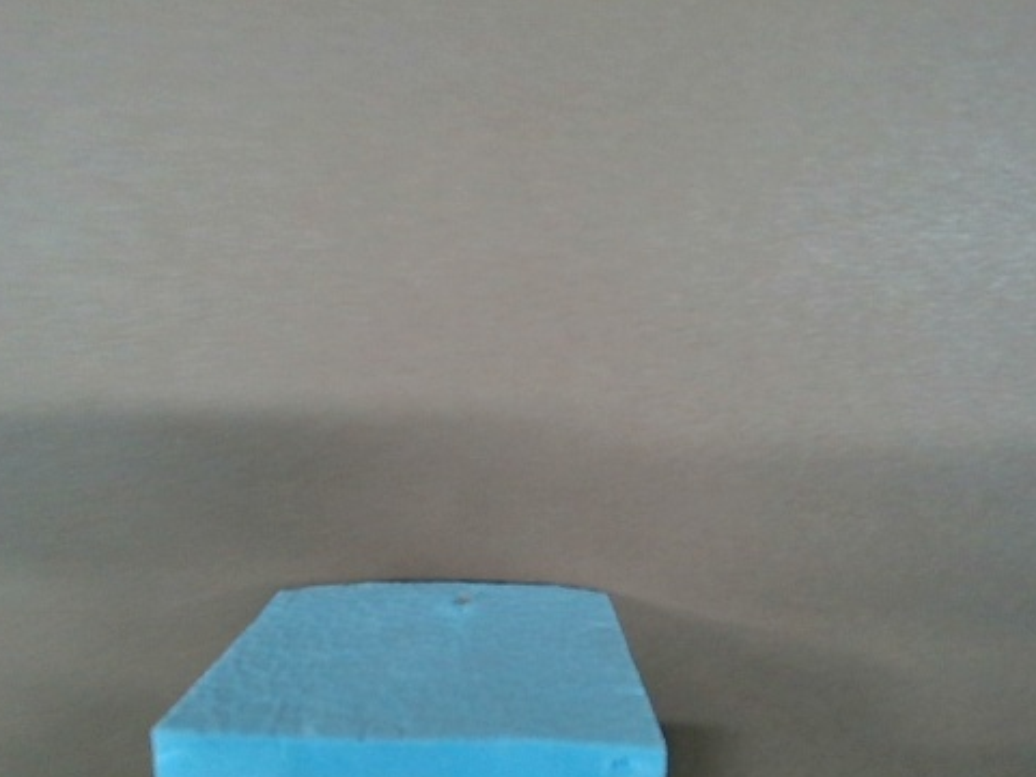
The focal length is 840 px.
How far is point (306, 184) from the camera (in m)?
0.137
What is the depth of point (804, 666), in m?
0.141
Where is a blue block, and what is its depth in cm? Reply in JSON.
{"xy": [412, 769], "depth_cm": 9.8}
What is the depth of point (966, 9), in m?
0.126
